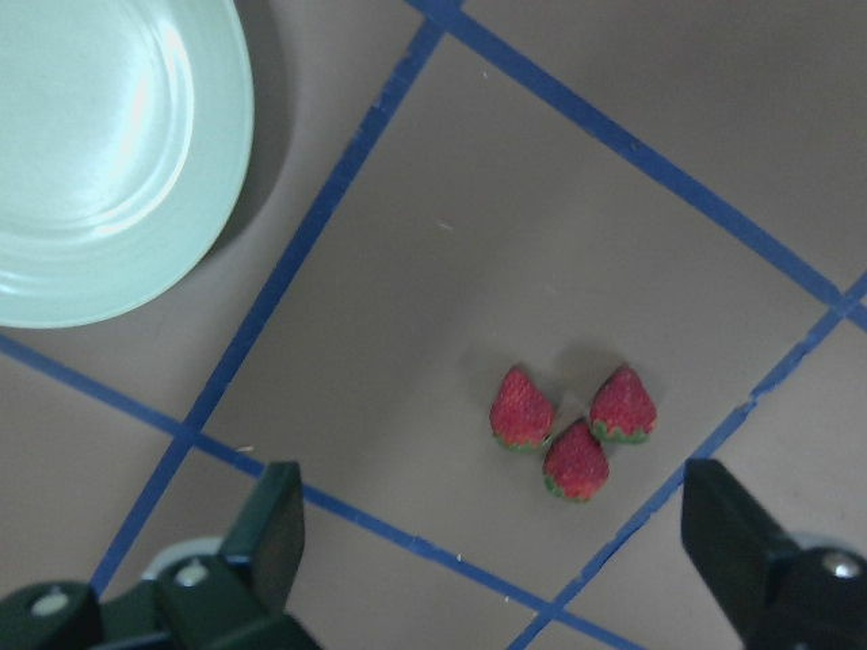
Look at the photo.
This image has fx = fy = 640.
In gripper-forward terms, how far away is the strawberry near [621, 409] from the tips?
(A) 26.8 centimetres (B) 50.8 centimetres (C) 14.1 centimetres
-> (C) 14.1 centimetres
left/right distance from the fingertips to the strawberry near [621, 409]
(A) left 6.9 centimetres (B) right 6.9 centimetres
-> (B) right 6.9 centimetres
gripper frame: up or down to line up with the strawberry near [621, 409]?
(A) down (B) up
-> (A) down
